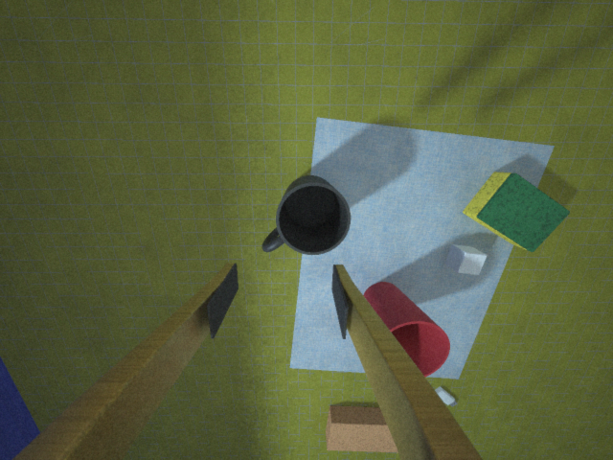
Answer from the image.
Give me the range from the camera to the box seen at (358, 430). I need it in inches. 16.0 in
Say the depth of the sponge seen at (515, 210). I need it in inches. 11.2 in
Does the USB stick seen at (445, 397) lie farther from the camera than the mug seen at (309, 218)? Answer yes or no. yes
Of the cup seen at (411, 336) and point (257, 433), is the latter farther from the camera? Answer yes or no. yes
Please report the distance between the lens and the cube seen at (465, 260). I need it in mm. 305 mm
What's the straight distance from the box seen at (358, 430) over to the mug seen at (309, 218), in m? 0.402 m
